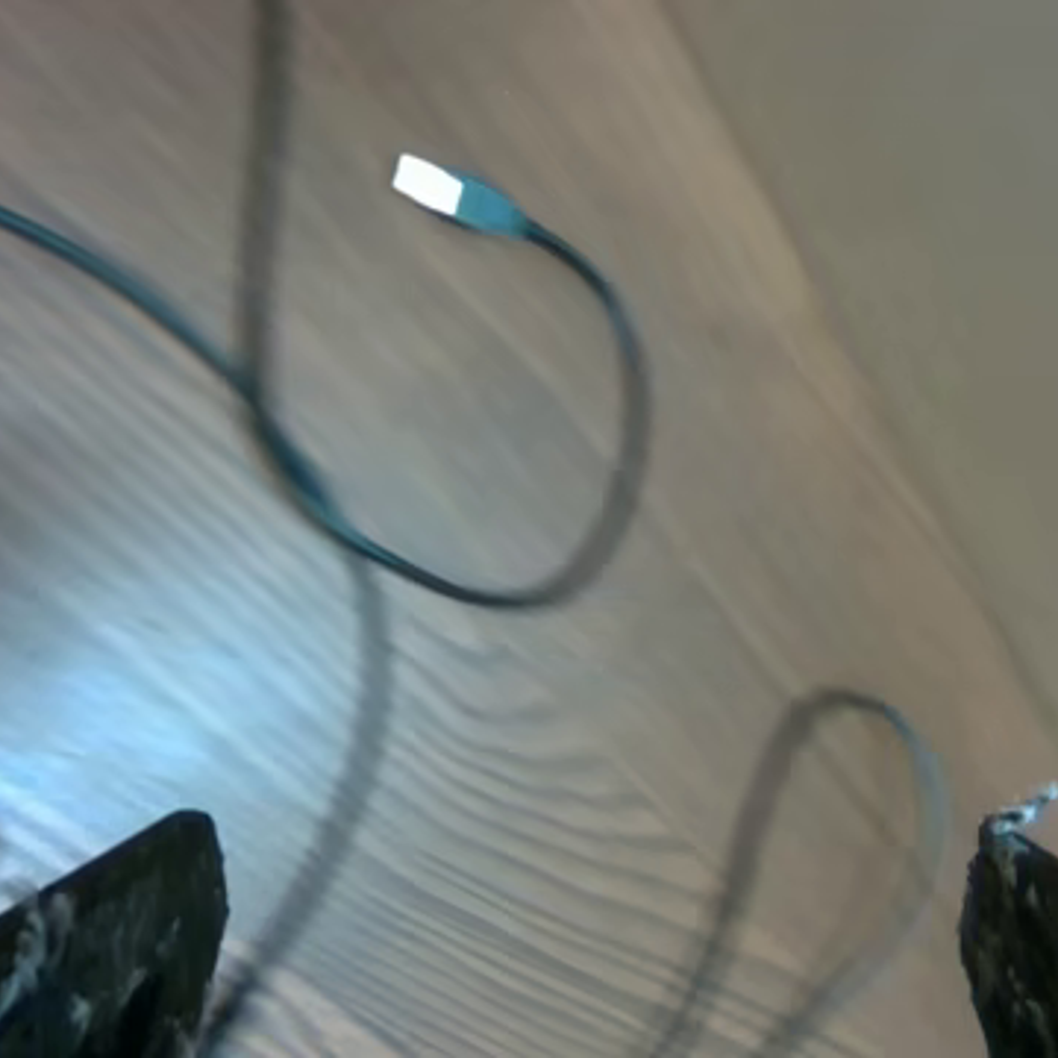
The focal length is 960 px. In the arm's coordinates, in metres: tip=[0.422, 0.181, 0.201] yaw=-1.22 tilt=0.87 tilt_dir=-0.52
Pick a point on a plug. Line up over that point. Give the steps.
Plug: at (448, 192)
Spot straight below the gripper: (68, 688)
Offset right in the image ≈ 0.110 m
Offset up in the image ≈ 0.163 m
Image right, in the arm's axes = (cos(yaw), sin(yaw)) = (cos(-1.22), sin(-1.22)) = (0.344, -0.939)
Image up, in the arm's axes = (-sin(yaw), cos(yaw)) = (0.939, 0.344)
Move = offset right · image right + offset up · image up = 0.110 · (0.344, -0.939) + 0.163 · (0.939, 0.344) = (0.191, -0.047) m
Target = tip + move = (0.422, 0.181) + (0.191, -0.047) = (0.613, 0.134) m
Length of the move = √(0.191² + (-0.047)²) = 0.197 m
Lined up already (within 0.02 m)? 0.197 ≥ 0.02, so no
